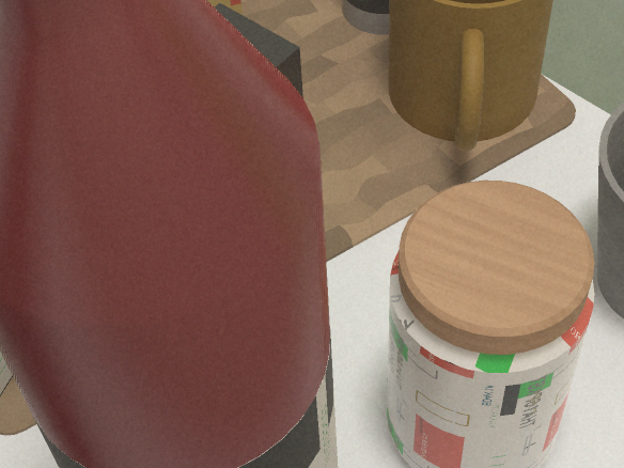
Question: Is the mug seen at (469,37) further away from the camera than the jar seen at (485,332)?
Answer: Yes

Question: Depth of the spot at (504,146) from the viewer? [centimetres]
Answer: 55.8

Question: Quick check: how far is the jar seen at (485,332) from the mug seen at (469,37)? [centimetres]
Answer: 18.3

Question: Is the camera closer to the spot at (136,72) than to the spot at (537,202)?
Answer: Yes

Question: What is the direct line distance between the spot at (421,222) and the spot at (504,146)? [centimetres]
Answer: 18.9

Question: camera to the spot at (421,222) distance pls
[centimetres]
Answer: 38.2

Question: I'm trying to figure out how much farther back the spot at (411,434) is than the spot at (315,197). Any idea? [centimetres]
Answer: 18.0

Question: How far into the scene is the spot at (103,385), counting from the camera? [centimetres]
Answer: 25.0

